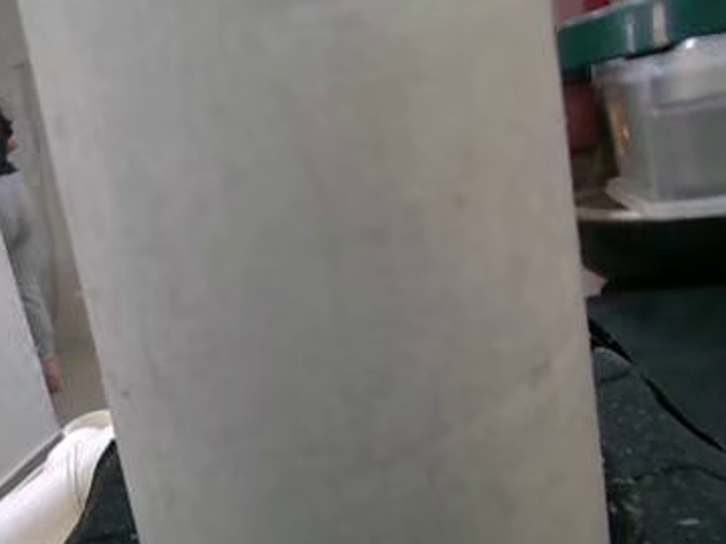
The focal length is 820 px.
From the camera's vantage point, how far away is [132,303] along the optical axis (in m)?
0.056

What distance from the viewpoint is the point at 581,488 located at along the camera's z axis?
0.192ft

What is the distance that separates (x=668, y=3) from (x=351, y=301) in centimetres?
83.5

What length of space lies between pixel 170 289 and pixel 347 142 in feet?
0.050

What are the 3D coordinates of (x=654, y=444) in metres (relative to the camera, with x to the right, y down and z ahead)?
(0.024, 0.014, 0.069)

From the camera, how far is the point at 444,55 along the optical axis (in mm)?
57

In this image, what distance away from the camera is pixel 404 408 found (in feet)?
0.174

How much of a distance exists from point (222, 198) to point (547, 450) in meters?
0.028

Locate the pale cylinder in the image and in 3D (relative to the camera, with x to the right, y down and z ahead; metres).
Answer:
[339,315], at (-0.002, 0.003, 0.053)

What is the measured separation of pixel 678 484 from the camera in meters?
0.065

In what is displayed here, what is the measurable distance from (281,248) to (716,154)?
0.792m

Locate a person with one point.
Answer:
[13,246]

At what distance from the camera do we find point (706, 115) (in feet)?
2.498

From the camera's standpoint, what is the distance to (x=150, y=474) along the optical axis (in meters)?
0.057

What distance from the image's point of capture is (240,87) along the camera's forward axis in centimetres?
5.4

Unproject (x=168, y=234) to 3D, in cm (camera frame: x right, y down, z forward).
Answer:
(-1.3, -0.3, 5.4)
